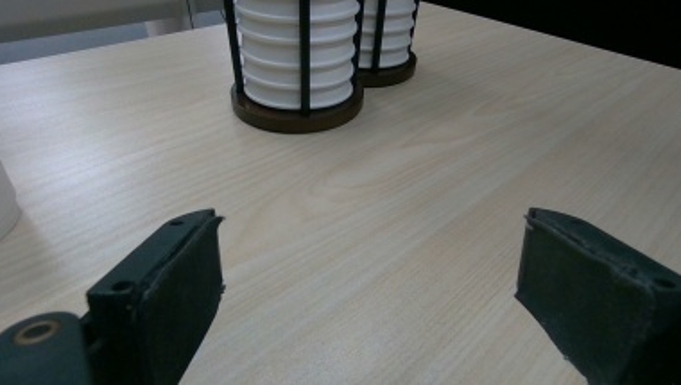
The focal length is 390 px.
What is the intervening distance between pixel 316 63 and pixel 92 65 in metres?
0.248

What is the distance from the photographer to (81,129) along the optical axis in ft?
0.916

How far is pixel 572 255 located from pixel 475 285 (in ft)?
0.354

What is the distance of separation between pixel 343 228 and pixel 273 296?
0.055 metres

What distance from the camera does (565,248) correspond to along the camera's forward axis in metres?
0.081

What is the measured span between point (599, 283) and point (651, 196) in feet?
0.727

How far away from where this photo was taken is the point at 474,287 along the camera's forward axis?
0.589 ft

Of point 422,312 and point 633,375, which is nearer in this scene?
point 633,375

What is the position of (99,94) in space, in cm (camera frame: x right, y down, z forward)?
(-20.0, -8.2, 32.3)

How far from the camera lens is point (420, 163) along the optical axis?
0.258m

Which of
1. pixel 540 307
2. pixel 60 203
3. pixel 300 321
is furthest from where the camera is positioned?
pixel 60 203

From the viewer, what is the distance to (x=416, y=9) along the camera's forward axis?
13.50 inches

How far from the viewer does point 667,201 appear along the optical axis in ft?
0.772

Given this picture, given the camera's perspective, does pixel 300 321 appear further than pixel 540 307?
Yes

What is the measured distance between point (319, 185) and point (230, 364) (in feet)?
0.385

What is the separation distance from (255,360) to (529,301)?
0.104 meters

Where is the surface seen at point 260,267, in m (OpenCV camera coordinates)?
(-0.038, 0.036, 0.185)

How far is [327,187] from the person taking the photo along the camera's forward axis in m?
0.236

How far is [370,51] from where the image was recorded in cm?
32.6

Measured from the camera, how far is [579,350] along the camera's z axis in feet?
0.254

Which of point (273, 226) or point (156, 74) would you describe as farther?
point (156, 74)

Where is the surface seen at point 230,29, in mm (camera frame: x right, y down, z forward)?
(-75, -111, 267)

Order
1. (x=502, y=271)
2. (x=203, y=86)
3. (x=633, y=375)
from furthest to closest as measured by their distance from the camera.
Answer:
(x=203, y=86), (x=502, y=271), (x=633, y=375)
